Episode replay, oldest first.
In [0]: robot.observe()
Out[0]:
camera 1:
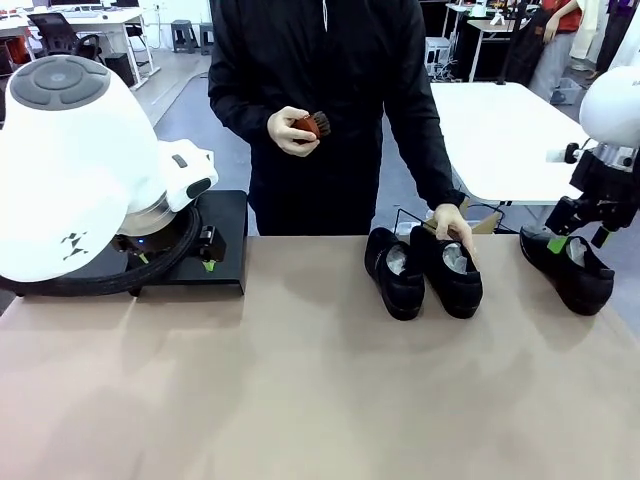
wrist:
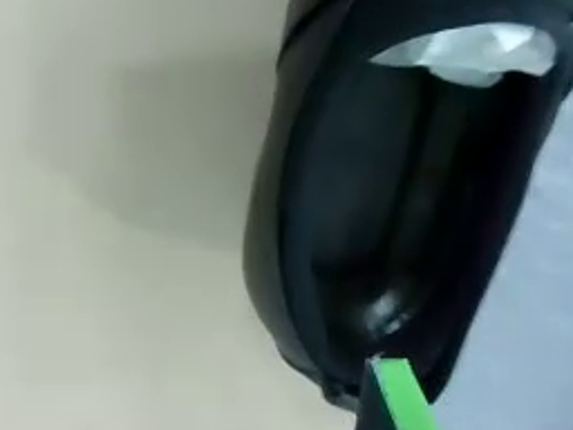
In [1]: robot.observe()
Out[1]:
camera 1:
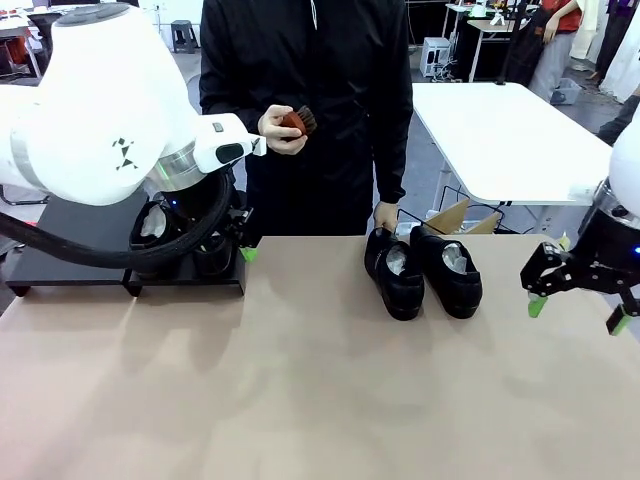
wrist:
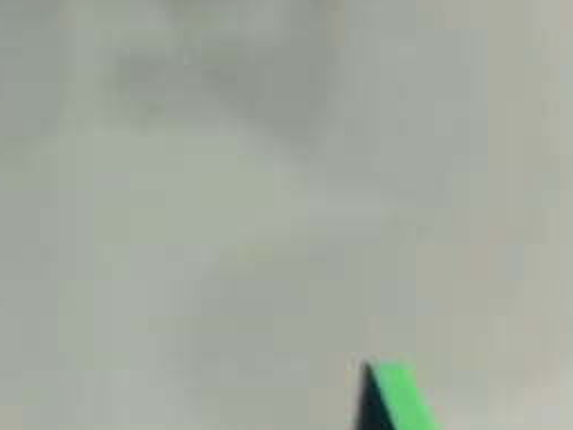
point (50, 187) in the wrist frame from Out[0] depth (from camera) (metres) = 0.278
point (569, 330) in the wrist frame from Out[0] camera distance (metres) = 1.481
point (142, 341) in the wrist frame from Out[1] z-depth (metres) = 0.375
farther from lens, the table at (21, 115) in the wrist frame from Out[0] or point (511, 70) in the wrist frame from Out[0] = table at (21, 115) in the wrist frame from Out[0]
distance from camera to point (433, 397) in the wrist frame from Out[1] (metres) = 0.404
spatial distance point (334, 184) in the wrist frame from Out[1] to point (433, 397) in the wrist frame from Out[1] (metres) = 0.128
